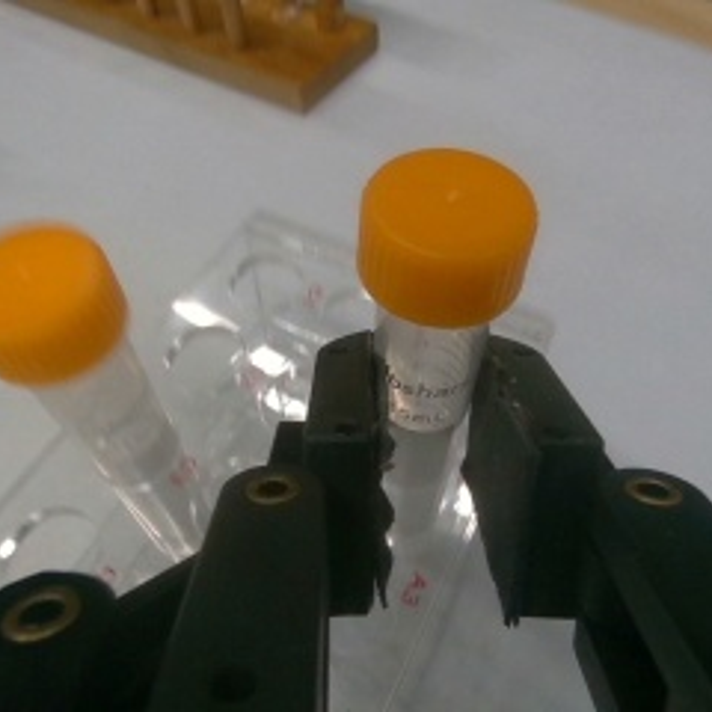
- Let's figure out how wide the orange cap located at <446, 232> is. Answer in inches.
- Around 0.6in, I'd say.
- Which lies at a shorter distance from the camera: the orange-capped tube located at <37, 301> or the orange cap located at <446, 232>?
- The orange cap is closest.
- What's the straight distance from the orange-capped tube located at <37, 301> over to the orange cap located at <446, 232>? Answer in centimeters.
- Somewhere around 5.4cm.
